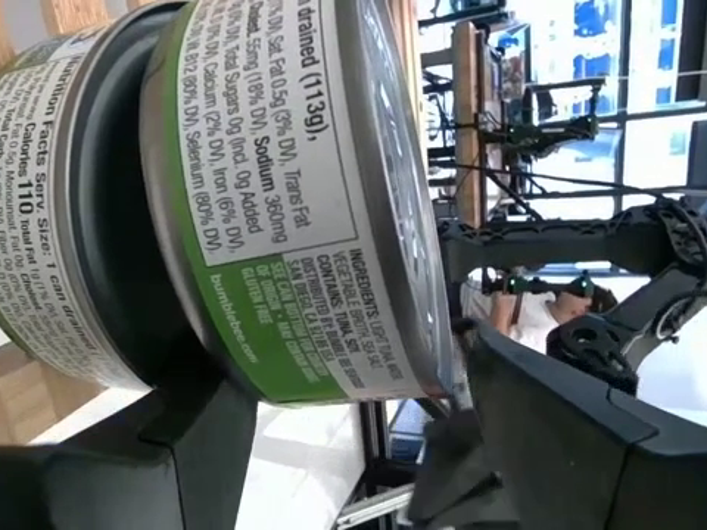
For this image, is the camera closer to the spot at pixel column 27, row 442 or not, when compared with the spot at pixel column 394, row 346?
nope

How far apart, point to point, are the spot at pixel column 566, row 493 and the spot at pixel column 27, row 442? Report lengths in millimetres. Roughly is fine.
105 mm or so.

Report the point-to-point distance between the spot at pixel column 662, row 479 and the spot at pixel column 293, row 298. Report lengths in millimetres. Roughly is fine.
My estimate is 49 mm.

